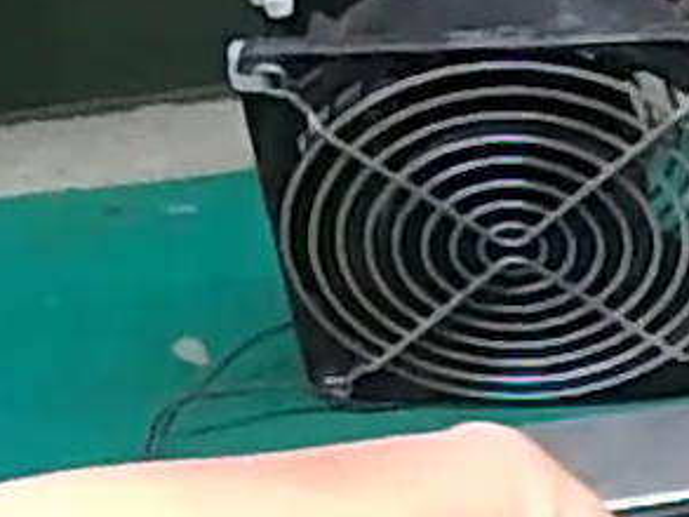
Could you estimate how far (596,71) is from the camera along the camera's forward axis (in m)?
0.335

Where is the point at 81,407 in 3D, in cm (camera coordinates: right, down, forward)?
(-7.4, 4.2, 43.5)

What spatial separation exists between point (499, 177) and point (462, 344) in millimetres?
55

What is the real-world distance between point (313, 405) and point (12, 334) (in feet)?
0.332

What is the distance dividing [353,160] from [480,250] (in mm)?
41

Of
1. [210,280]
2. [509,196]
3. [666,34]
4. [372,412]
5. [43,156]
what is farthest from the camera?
[43,156]

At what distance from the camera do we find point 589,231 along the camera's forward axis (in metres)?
0.364

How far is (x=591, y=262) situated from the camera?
0.373 metres

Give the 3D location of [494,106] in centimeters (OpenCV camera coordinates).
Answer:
(3.4, -3.5, 34.6)

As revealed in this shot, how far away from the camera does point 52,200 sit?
1.651 feet

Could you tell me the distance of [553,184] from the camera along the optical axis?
1.172ft

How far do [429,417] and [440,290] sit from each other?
51 mm

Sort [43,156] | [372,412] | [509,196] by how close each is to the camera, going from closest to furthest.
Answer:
1. [509,196]
2. [372,412]
3. [43,156]

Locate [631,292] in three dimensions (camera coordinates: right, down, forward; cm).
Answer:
(7.2, 0.8, 37.8)

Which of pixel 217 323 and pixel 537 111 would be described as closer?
pixel 537 111

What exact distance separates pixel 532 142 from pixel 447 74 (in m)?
0.027

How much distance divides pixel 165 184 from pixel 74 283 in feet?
0.156

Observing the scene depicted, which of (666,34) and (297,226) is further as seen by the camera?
(297,226)

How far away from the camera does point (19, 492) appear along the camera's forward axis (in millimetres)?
171

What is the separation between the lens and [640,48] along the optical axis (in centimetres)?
33.1

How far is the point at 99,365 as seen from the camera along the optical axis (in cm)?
44.8

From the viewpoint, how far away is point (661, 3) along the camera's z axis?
0.351m

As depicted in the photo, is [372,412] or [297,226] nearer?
[297,226]
